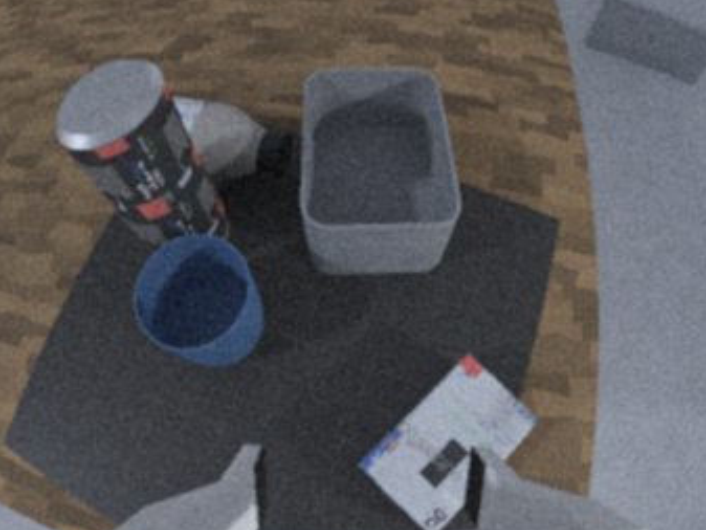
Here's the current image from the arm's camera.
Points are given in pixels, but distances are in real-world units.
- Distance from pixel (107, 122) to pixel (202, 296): 13.3 centimetres
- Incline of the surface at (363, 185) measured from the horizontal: 0 deg
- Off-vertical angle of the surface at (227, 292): 89 deg
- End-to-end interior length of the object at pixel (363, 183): 11.2 centimetres
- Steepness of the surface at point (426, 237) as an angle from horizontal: 90 deg
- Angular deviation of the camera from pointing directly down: 24 deg
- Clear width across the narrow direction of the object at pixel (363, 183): 7.8 centimetres
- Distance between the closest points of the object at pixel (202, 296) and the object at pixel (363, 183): 3.6 centimetres
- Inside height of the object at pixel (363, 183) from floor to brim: 5.6 centimetres
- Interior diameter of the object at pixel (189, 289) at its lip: 6.0 centimetres
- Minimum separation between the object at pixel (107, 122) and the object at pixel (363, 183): 5.2 centimetres
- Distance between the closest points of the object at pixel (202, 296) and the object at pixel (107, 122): 0.6 centimetres
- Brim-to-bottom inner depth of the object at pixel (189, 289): 5.0 centimetres
